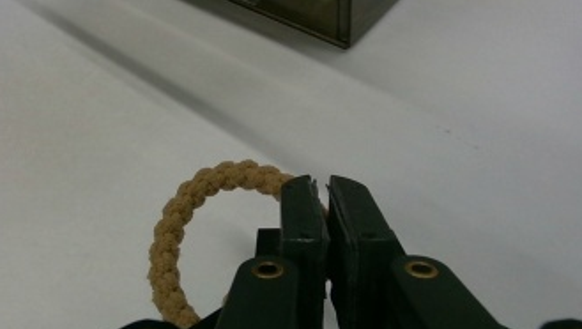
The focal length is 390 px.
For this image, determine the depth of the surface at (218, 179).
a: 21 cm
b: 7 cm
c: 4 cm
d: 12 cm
d

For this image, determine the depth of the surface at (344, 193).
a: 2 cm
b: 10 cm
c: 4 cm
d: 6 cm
b

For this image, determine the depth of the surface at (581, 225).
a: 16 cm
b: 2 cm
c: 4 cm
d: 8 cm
a

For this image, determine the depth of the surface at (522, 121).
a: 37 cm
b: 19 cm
b

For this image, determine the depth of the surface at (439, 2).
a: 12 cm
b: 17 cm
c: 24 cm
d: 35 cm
c

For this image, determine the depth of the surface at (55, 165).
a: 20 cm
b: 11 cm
a

